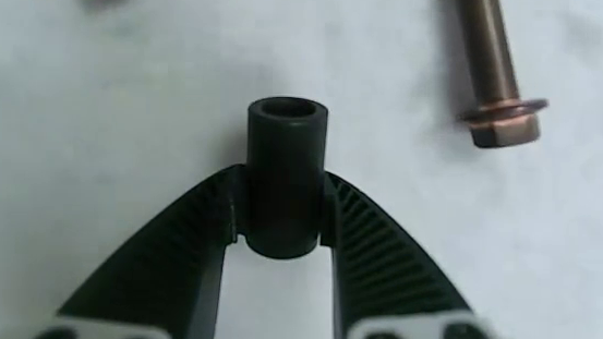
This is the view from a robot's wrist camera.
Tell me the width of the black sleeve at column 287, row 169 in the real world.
2.0 cm
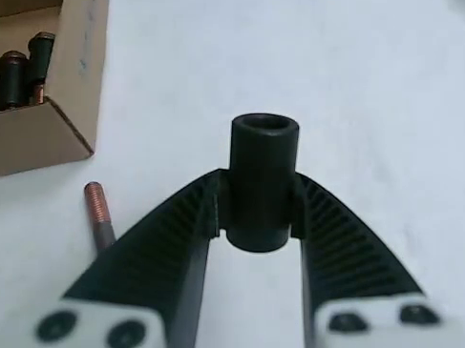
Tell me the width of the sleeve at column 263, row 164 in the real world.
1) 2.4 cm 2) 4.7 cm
1)
